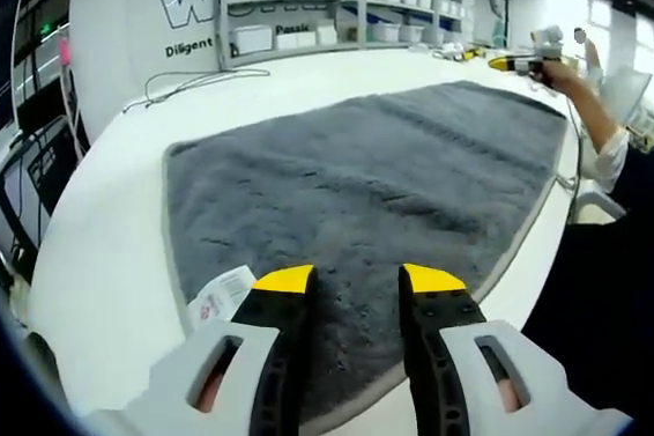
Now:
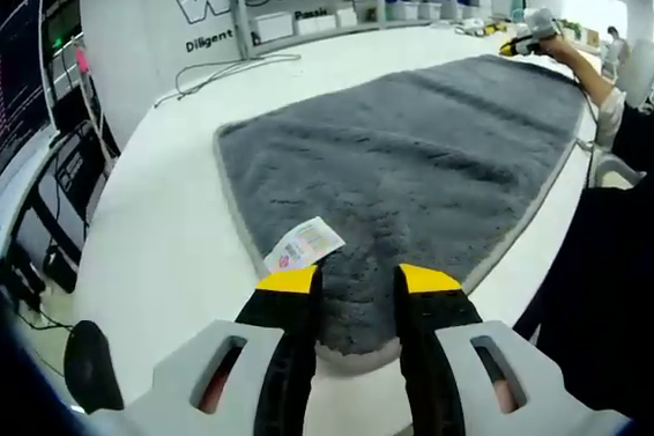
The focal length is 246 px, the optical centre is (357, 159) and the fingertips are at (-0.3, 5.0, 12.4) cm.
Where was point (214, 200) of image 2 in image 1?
[152, 229]
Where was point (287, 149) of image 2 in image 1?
[229, 180]
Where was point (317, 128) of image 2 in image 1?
[263, 157]
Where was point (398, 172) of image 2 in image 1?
[345, 217]
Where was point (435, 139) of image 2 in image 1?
[393, 177]
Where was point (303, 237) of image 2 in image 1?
[225, 289]
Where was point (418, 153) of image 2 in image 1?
[371, 194]
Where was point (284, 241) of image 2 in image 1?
[207, 289]
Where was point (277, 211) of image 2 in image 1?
[206, 253]
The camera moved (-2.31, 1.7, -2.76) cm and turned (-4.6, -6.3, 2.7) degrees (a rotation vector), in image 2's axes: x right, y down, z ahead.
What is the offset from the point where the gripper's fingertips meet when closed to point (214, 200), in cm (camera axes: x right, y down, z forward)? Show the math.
Match in image 1: (152, 229)
Lens distortion: too large to triangulate
Depth ≈ 20.5 cm
Right of the camera ≈ -13.7 cm
Down from the camera ≈ 4.0 cm
Offset = (right, down, depth) - fingertips = (-13.7, 4.0, 20.5) - (-0.3, 5.0, 12.4) = (-13.4, -1.0, 8.1) cm
Would closing now pinch that exact spot? no
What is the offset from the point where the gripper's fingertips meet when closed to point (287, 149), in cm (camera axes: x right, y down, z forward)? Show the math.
Match in image 1: (229, 180)
Lens distortion: too large to triangulate
Depth ≈ 25.6 cm
Right of the camera ≈ -7.5 cm
Down from the camera ≈ -1.0 cm
Offset = (right, down, depth) - fingertips = (-7.5, -1.0, 25.6) - (-0.3, 5.0, 12.4) = (-7.2, -6.0, 13.2) cm
Would closing now pinch that exact spot? no
